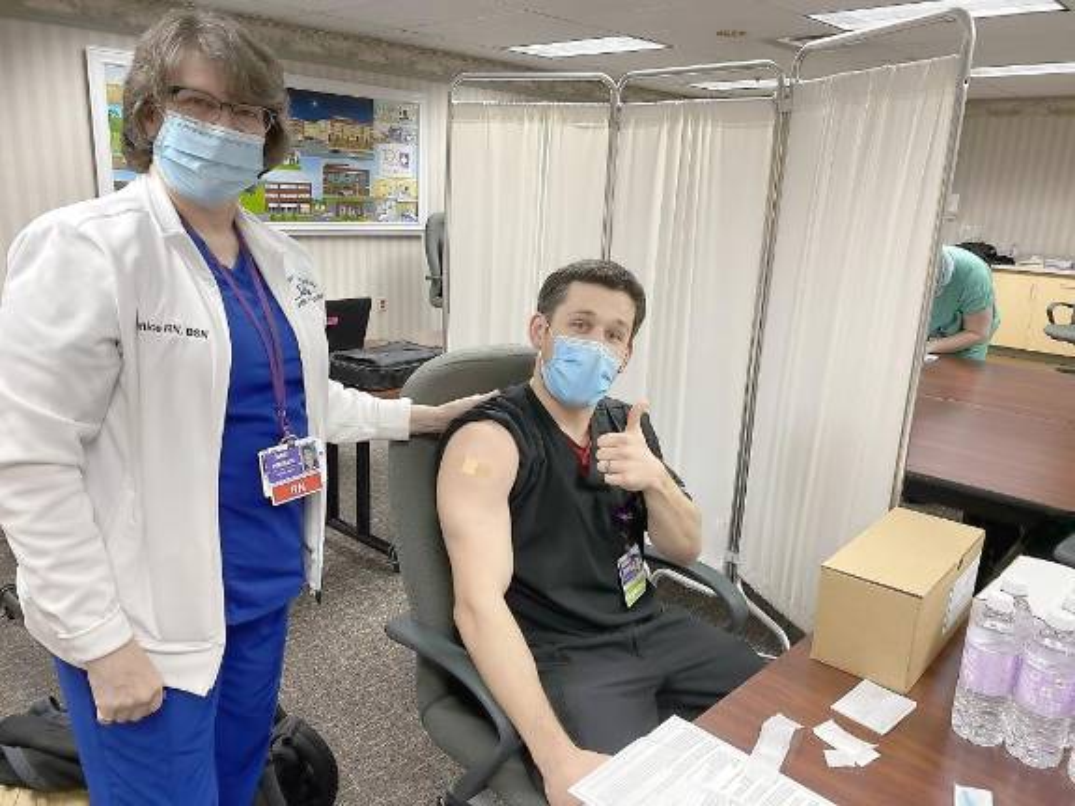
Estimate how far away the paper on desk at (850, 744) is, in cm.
103.9
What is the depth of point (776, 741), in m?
1.030
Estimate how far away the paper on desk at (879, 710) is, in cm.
112.3
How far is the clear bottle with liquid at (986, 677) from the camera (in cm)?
106.2
